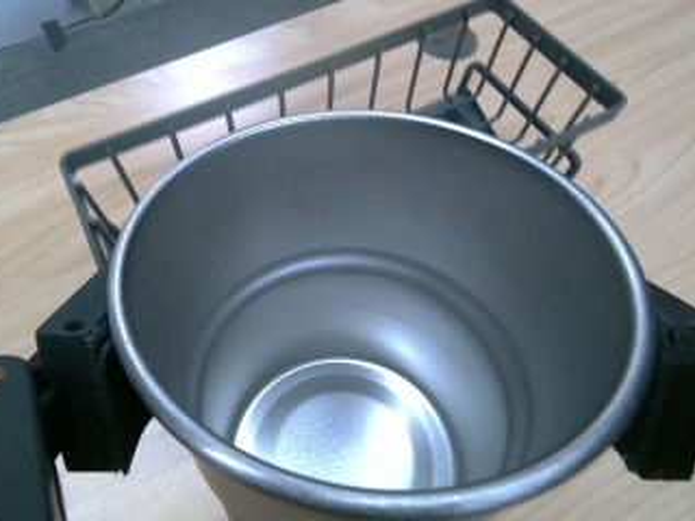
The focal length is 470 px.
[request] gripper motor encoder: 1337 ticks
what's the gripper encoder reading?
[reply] 1337 ticks
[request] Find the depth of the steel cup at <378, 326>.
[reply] 0.127 m
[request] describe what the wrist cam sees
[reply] A black gripper holds an empty metal cup over a light wood-grain surface, with a dark wire basket behind it.
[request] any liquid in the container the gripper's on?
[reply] No, it's empty
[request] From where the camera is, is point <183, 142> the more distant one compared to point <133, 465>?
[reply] Yes
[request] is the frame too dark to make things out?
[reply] No, it's well lit
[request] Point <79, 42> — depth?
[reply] 1.278 m
